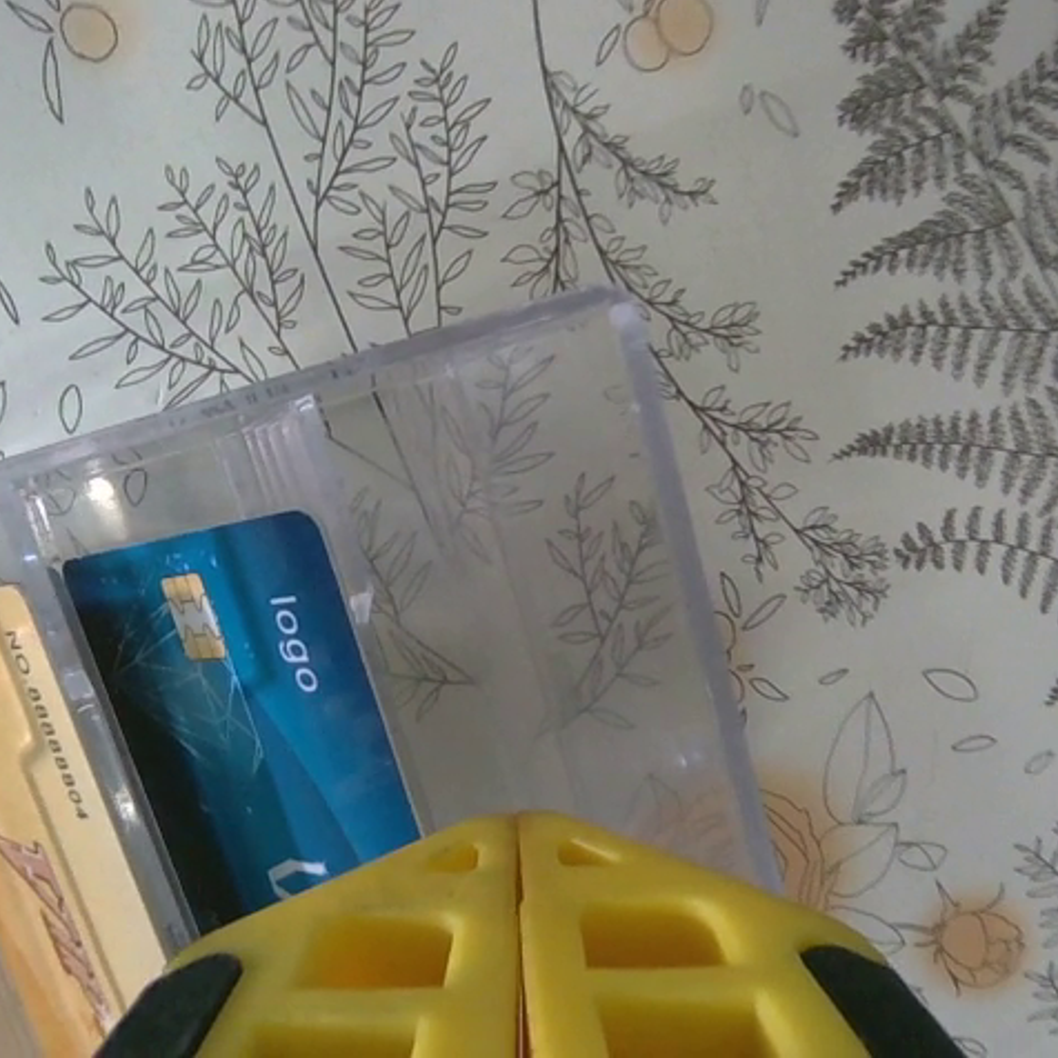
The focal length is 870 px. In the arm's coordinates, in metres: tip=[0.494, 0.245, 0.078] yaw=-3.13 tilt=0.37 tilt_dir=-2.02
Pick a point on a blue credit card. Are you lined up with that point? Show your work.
Blue credit card: at (245, 705)
Where the gripper would land: (453, 693)
Offset right in the image ≈ -0.030 m
Offset up in the image ≈ 0.013 m
Image right, in the arm's axes = (cos(yaw), sin(yaw)) = (cos(-3.13), sin(-3.13)) = (-1.000, -0.012)
Image up, in the arm's axes = (-sin(yaw), cos(yaw)) = (0.012, -1.000)
Move = offset right × image right + offset up × image up = -0.030 × (-1.000, -0.012) + 0.013 × (0.012, -1.000) = (0.030, -0.013) m
New position = tip + move = (0.494, 0.245) + (0.030, -0.013) = (0.524, 0.232) m
Length of the move = √(0.030² + (-0.013)²) = 0.033 m
Lined up (within 0.02 m)? 0.033 ≥ 0.02, so no
